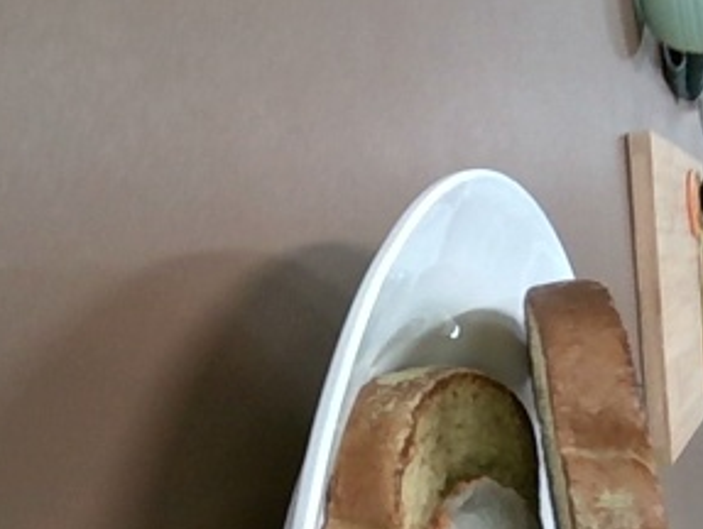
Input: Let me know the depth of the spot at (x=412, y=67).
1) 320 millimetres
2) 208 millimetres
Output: 1) 320 millimetres
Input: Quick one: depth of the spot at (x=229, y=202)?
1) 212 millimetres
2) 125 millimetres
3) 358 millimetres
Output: 1) 212 millimetres
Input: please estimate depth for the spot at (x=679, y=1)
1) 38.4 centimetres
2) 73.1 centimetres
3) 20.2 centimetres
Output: 2) 73.1 centimetres
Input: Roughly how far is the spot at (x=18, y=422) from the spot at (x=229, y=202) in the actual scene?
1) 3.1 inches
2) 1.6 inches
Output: 1) 3.1 inches
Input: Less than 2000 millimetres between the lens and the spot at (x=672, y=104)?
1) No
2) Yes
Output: 2) Yes
